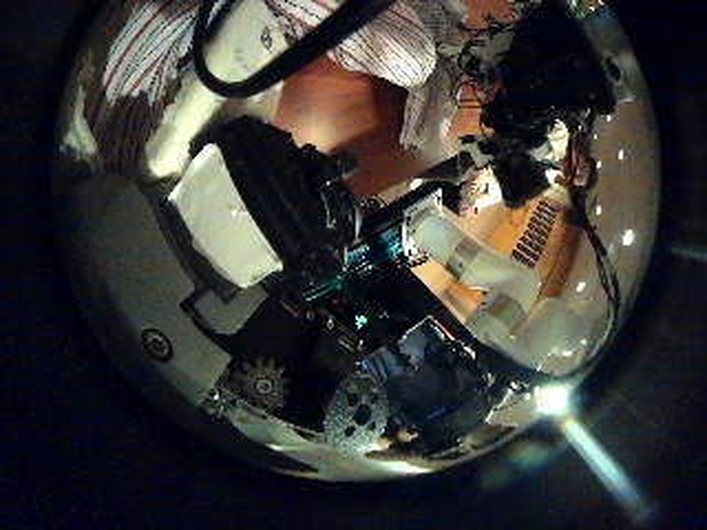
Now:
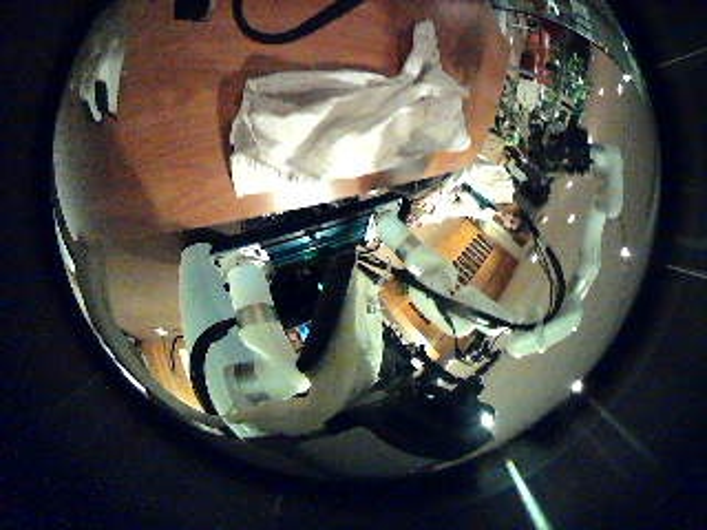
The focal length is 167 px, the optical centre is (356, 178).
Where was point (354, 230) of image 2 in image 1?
[385, 247]
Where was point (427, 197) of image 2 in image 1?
[477, 176]
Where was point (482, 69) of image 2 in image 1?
out of view
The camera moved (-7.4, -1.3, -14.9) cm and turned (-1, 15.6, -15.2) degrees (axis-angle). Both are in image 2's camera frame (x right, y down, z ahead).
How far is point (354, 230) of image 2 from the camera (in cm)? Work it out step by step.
Same point in image 1: (385, 247)
Lens distortion: small
With the camera's turn undone = (385, 247) rotated by (1, -15.6, 15.2) degrees = (321, 243)
Shift in x = 321 - 354 = -33 px
Pixels from centre = 321 - 356 = -35 px
Depth = (focal length × move right - pixels from centre × move ahead) / shift = (167 × (-7.4) - (-35) × (-14.9)) / (-33) = (-1235.8 - 521.5) / (-33) = -1757.3 / (-33) = 53.3 cm
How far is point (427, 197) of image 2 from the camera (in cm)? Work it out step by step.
Same point in image 1: (477, 176)
Lens distortion: too large to triangulate
Estimated depth ≈ 100.5 cm
